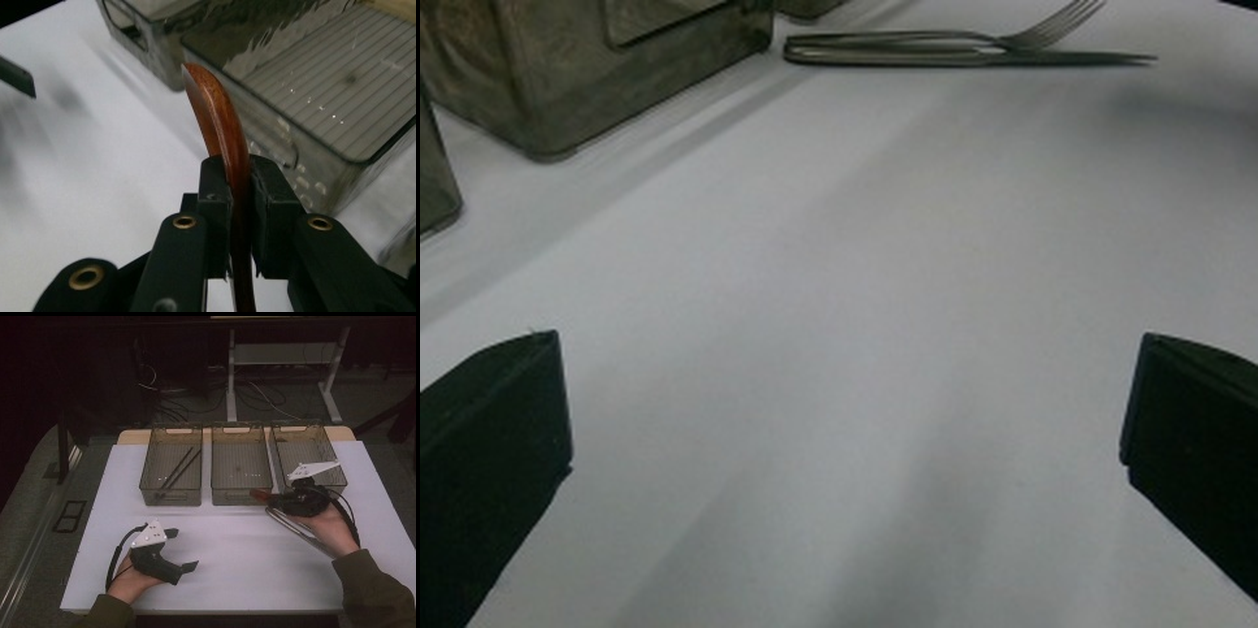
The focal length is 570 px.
How far do you reckon the metal fork at (1032, 41) is from pixel (633, 174)?
10.3 inches

Is it the metal fork at (1032, 41) or pixel (787, 505) that's farther from the camera?
The metal fork at (1032, 41)

If I'm looking through this camera, how far away is pixel (633, 174)?
8.1 inches

What is the distance between pixel (1228, 383) and pixel (486, 370), measured point to point?
3.6 inches

From where this photo was taken, how far away is pixel (958, 155)?
10.0 inches

closest to cam between pixel (486, 370) and pixel (649, 401)?
Pixel (486, 370)

